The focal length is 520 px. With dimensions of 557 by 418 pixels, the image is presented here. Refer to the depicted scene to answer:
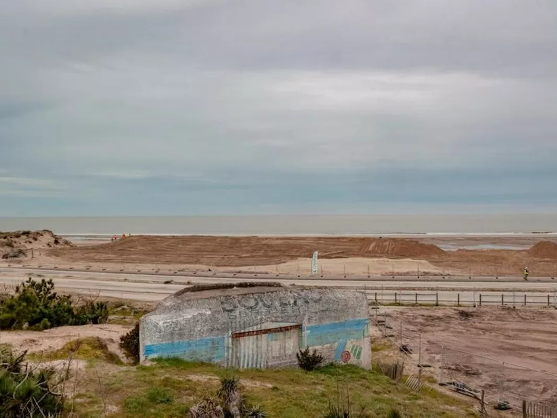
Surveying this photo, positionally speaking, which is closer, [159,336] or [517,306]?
[159,336]

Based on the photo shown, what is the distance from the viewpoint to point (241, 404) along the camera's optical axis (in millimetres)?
11863

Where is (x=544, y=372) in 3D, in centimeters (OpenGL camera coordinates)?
(984, -605, -1893)

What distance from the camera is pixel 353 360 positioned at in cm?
1946

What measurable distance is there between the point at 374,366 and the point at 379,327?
7473 millimetres

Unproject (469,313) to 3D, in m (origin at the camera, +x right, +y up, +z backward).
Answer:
(12.24, -6.67, -32.86)

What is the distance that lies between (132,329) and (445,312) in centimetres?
2079

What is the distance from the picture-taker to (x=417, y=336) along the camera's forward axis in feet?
89.6

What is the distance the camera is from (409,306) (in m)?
35.0

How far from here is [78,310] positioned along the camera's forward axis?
26.5m

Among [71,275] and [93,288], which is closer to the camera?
[93,288]

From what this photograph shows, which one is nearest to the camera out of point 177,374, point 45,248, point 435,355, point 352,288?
point 177,374

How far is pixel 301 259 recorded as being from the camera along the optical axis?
209ft

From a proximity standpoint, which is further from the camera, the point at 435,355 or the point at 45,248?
the point at 45,248

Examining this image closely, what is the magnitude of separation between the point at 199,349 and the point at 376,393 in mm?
5707

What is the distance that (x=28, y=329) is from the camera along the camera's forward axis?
21.6 meters

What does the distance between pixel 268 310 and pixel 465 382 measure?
8746 millimetres

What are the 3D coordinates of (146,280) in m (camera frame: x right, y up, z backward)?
(-12.24, -6.63, -48.48)

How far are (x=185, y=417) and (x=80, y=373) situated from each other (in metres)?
3.72

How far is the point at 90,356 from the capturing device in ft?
55.3

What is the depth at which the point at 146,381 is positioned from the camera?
13.5 metres

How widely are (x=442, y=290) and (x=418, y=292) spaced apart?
8.32 ft

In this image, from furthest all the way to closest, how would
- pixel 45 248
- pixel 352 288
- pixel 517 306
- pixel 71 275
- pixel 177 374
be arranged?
pixel 45 248 > pixel 71 275 > pixel 352 288 > pixel 517 306 > pixel 177 374
